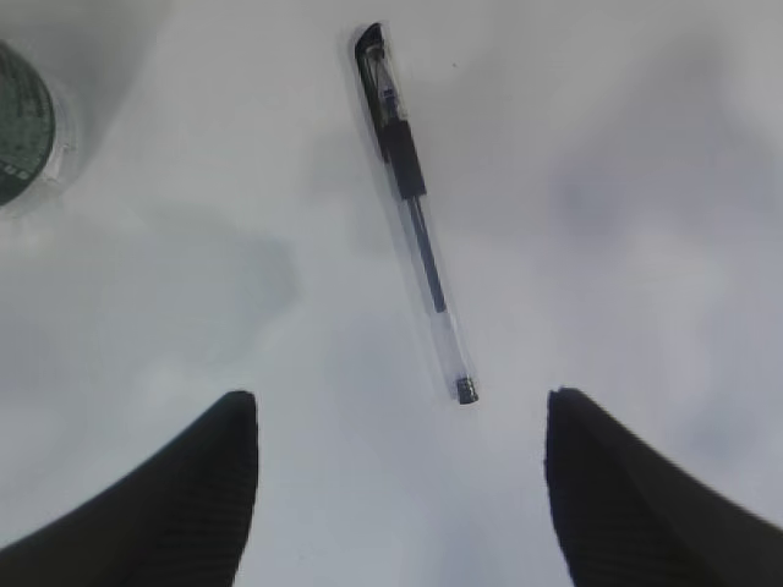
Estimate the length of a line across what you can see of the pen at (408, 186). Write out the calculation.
Real span ≈ 15.0 cm
Edge pixels: (365, 30), (469, 404)
Apparent span = √((469 − 365)² + (404 − 30)²) = 388 px
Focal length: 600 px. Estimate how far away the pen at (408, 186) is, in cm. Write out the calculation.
Depth = focal length × real span ÷ apparent span = 600 × 15.0 ÷ 388 = 23.2 cm
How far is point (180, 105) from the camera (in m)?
0.23
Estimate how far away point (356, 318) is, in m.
0.23
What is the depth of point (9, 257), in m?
0.22
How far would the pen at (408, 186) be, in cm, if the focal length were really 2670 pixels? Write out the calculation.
Depth = focal length × real span ÷ apparent span = 2670 × 15.0 ÷ 388 = 103.2 cm
